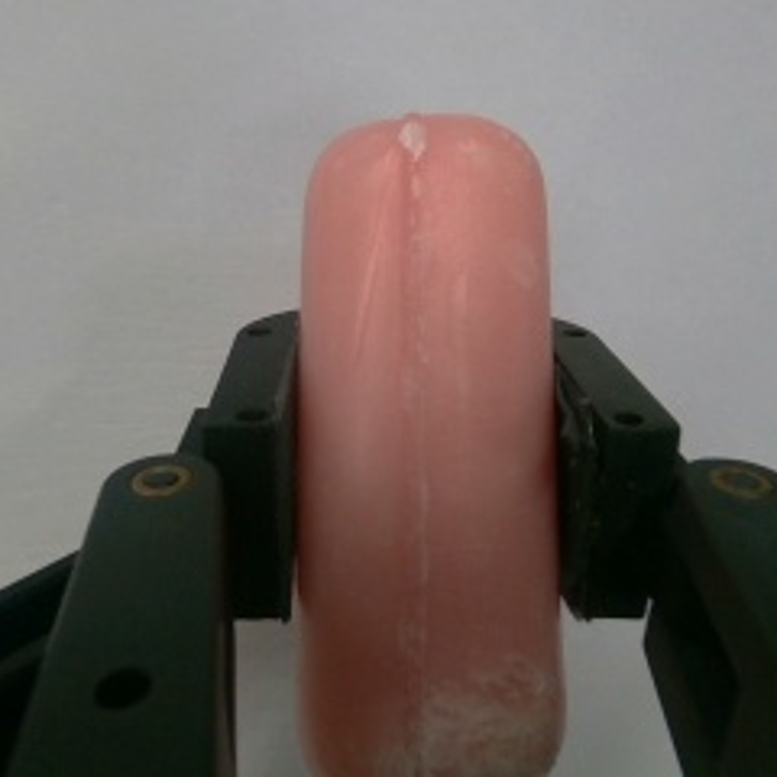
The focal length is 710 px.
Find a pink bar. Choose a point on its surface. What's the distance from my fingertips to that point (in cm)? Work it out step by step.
Where the fingertips would meet: pixel (397, 358), depth ≈ 10.8 cm
Pink bar: pixel (428, 671), depth ≈ 6.7 cm
Forward = object depth − fingertip depth = 6.7 − 10.8 = -4.1 cm
Right of the fingertips ≈ 0.1 cm
Down from the fingertips ≈ 3.2 cm
Straight-line distance = √(forward² + right² + down²) = √((-4.1)² + 0.1² + 3.2²) = 5.2 cm
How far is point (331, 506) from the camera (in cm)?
7.5
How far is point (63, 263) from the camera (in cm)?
13.4
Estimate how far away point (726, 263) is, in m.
0.146
